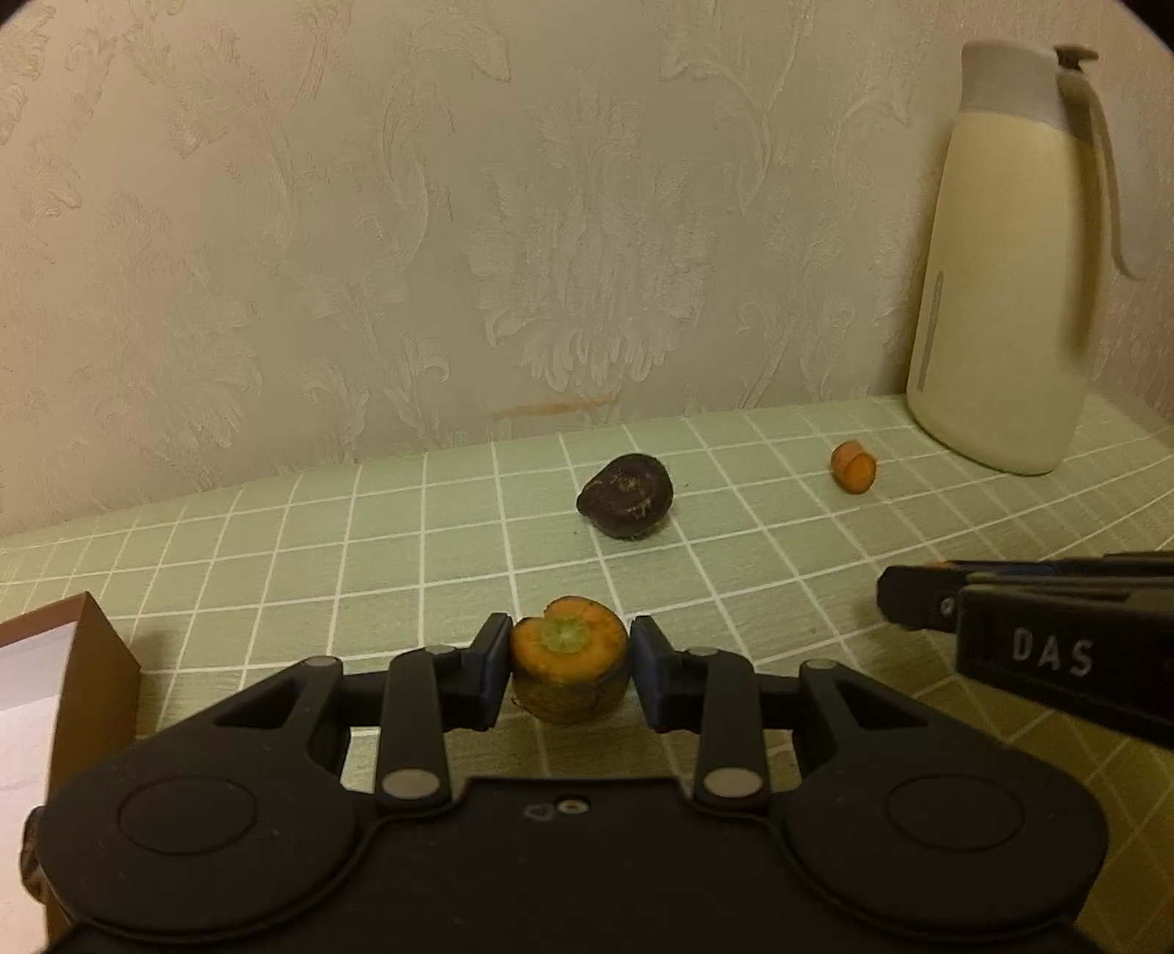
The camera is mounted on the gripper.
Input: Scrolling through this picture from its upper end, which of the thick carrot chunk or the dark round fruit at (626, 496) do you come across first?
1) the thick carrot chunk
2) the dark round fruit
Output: 2
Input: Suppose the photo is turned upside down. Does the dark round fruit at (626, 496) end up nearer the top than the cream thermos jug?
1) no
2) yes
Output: 2
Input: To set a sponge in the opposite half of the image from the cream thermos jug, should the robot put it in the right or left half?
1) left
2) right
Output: 1
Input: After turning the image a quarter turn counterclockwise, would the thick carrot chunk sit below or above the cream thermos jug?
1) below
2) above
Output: 1
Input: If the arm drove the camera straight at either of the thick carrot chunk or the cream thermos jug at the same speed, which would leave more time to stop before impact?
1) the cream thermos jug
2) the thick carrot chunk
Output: 1
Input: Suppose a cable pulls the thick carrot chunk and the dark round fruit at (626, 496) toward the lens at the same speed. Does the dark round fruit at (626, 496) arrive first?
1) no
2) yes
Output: 1
